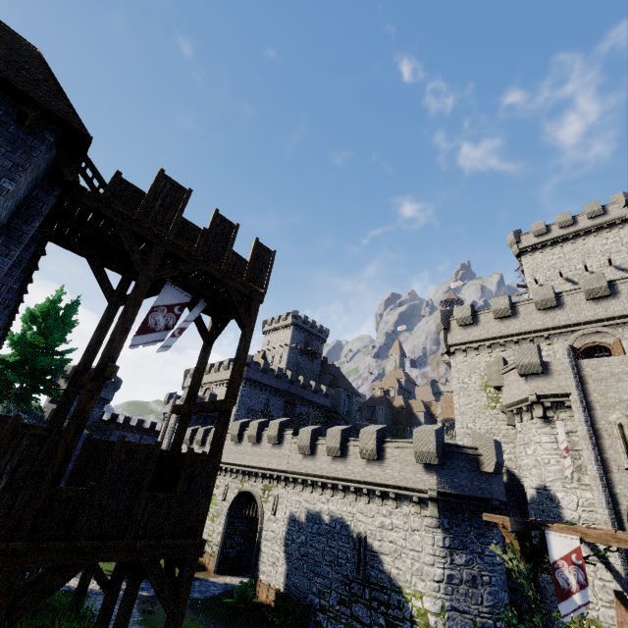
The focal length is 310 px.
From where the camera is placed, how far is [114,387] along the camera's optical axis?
46.4 metres

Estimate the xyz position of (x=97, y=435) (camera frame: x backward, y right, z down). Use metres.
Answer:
(-41.31, -28.47, 15.94)

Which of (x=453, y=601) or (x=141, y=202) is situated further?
(x=453, y=601)

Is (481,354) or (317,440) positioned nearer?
(317,440)

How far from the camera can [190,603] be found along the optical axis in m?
20.1

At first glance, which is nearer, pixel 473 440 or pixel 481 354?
pixel 473 440

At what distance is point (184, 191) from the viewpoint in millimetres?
10852

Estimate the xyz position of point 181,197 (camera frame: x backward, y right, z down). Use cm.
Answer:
(-1072, -454, -397)

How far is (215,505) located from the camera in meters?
30.2

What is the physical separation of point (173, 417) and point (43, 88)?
5020 cm

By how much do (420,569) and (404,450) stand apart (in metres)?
5.78

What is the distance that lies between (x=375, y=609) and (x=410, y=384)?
6593 centimetres

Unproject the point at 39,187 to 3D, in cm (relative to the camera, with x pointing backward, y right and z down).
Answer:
(-781, -682, -314)

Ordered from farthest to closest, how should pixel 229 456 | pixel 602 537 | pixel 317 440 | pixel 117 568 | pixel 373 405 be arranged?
pixel 373 405
pixel 229 456
pixel 317 440
pixel 117 568
pixel 602 537

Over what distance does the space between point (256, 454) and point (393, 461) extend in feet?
46.0

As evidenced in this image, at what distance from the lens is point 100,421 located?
4659cm

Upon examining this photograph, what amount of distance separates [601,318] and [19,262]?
1227 inches

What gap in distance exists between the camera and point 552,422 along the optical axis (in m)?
18.6

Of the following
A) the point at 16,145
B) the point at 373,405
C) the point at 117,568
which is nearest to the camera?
the point at 16,145

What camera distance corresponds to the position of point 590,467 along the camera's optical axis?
16375 millimetres

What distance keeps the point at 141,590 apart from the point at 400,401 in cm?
5771

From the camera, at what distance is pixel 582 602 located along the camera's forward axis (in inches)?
338

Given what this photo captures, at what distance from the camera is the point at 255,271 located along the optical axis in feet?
40.7
